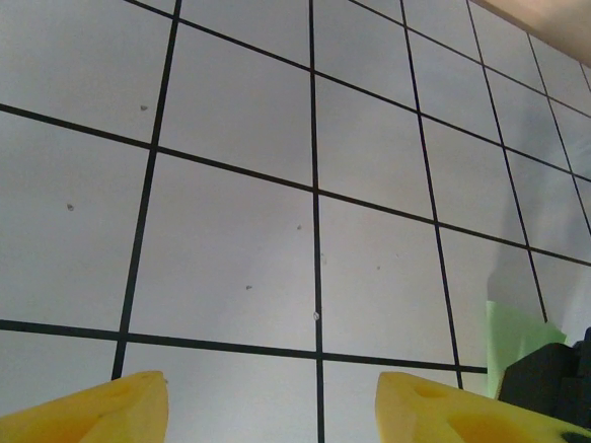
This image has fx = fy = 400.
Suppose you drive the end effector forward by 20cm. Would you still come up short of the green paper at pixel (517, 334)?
no
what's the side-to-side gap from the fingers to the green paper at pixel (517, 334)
17.7cm right
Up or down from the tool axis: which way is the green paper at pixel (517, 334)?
down
